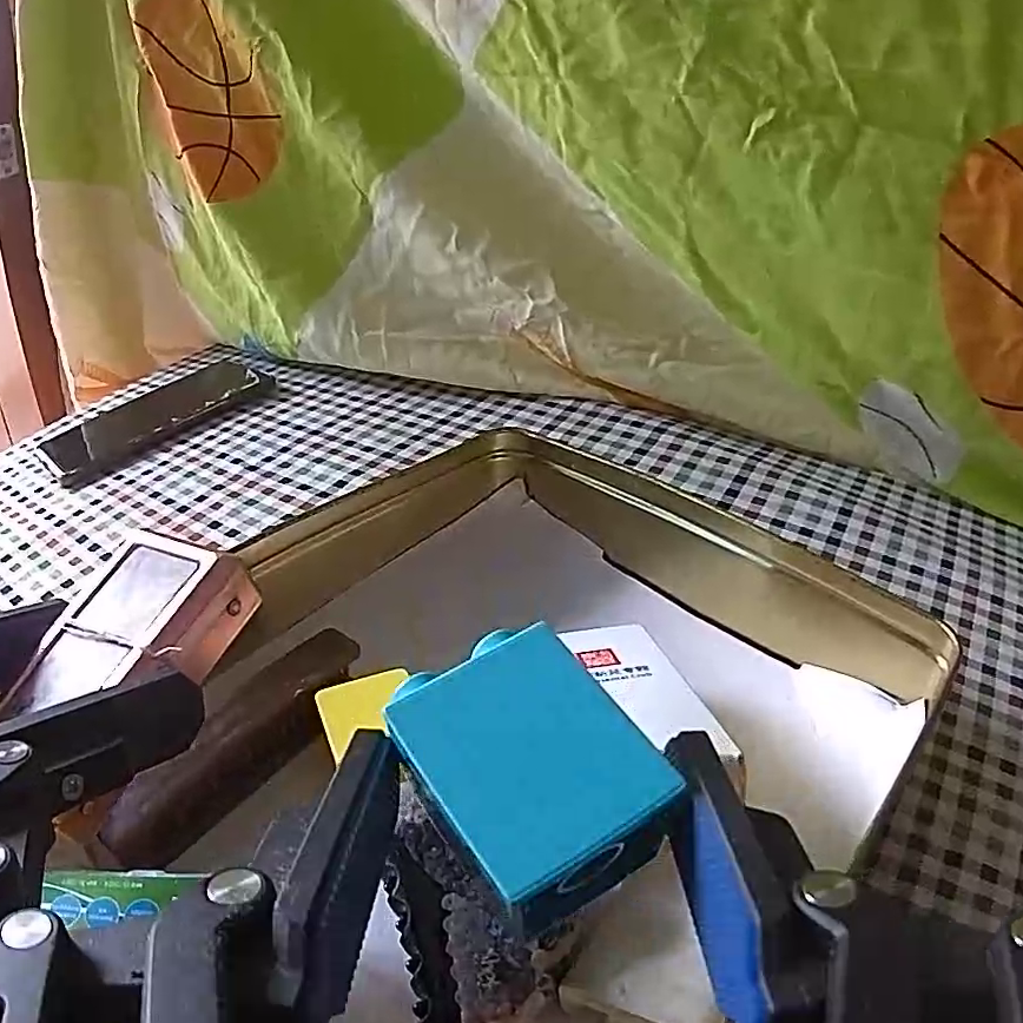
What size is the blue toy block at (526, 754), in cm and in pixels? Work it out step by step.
Actual size ≈ 4.2 cm
Opposite edges: (460, 664), (619, 880)
Size in pixels = √((619 - 460)² + (880 - 664)²) = 268 px
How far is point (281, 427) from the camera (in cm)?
40.8
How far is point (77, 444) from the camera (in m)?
0.388
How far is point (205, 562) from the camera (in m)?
0.153
